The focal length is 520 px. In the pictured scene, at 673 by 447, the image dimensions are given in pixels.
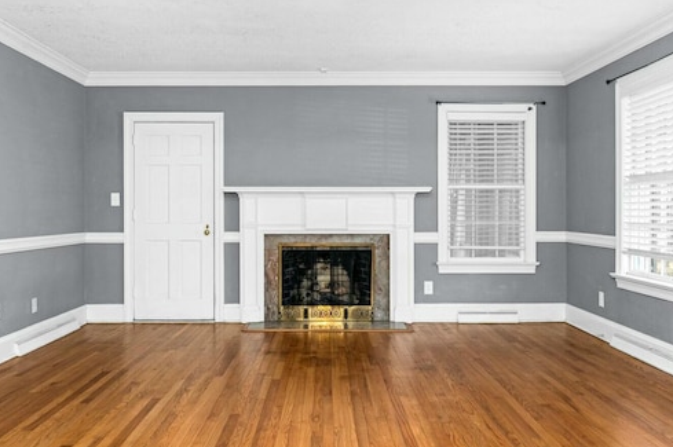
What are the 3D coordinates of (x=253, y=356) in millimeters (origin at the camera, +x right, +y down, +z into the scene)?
(-681, 1098, 4242)

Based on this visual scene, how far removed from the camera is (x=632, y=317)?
4462mm

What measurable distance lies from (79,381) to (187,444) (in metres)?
1.46

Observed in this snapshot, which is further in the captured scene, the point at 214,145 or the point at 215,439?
the point at 214,145

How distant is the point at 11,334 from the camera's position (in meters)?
4.21

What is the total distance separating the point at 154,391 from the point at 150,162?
9.55 feet

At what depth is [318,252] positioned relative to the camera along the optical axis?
5.59 m

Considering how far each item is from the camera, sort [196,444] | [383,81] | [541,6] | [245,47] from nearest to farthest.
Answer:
1. [196,444]
2. [541,6]
3. [245,47]
4. [383,81]

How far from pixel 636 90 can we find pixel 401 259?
2.63m

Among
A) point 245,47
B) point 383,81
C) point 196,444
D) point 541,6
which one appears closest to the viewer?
point 196,444

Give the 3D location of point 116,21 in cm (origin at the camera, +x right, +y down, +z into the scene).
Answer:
(-172, -158, 399)

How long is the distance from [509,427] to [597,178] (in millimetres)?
3097

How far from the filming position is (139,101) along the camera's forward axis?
219 inches

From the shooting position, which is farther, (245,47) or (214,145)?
(214,145)

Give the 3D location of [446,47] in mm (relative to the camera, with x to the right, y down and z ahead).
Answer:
(996, -1597, 4694)

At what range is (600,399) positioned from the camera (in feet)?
10.9

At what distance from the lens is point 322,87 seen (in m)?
5.61

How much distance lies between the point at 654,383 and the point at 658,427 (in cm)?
86

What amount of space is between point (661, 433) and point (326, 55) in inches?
153

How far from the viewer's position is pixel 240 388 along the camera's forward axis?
3477 millimetres

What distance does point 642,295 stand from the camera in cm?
434

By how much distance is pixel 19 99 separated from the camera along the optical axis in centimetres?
433

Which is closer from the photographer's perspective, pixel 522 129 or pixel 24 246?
pixel 24 246
